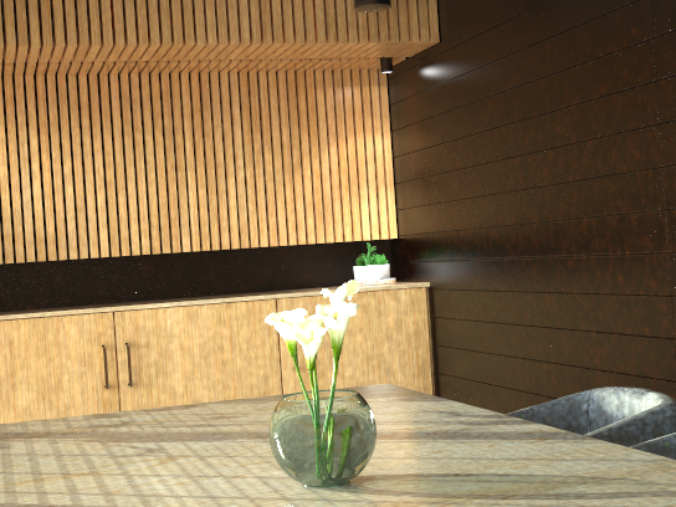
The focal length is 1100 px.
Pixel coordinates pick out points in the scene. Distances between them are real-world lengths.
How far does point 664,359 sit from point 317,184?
3965mm

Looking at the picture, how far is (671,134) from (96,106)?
4659 mm

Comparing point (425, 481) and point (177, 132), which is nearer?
point (425, 481)

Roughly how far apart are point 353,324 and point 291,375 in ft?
2.05

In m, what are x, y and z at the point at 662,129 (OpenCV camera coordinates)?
(1.65, -0.63, 5.64)

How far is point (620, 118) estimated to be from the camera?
19.7ft

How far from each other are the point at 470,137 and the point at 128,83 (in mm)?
2746

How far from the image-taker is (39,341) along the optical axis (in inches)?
307

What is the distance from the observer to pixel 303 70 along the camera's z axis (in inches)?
355

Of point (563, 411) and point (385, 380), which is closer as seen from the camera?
point (563, 411)

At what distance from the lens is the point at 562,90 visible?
21.5 feet

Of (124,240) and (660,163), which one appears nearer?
(660,163)

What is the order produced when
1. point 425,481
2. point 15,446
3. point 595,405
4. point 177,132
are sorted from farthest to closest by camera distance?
point 177,132 > point 595,405 > point 15,446 > point 425,481

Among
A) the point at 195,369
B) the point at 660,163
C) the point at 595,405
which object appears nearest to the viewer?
the point at 595,405

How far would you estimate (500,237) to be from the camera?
7471mm

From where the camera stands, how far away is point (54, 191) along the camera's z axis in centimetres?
862

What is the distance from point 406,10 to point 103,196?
8.94 feet

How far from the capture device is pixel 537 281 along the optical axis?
701 cm

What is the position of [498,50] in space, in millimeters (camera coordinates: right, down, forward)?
(1063, -1343, 7310)

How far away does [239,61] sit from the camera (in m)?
8.43

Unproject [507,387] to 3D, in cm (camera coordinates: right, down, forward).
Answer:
(115, 91, 751)

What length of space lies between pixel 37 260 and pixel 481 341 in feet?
11.2

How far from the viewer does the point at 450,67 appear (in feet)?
26.4
